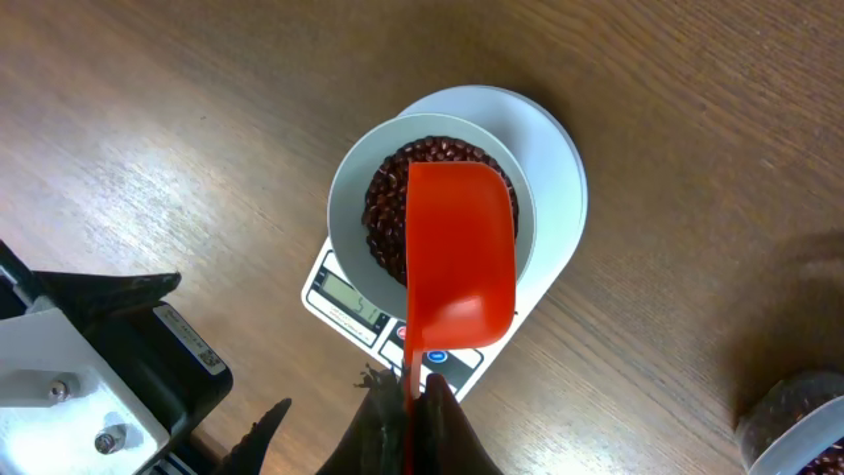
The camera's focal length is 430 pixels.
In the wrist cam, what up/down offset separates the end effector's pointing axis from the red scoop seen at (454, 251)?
up by 2.5 centimeters

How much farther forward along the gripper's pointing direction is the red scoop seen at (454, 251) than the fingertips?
2.0 centimeters

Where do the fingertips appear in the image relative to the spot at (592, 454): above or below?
above

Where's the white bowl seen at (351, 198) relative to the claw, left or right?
left

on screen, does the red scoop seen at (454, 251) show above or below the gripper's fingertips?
above

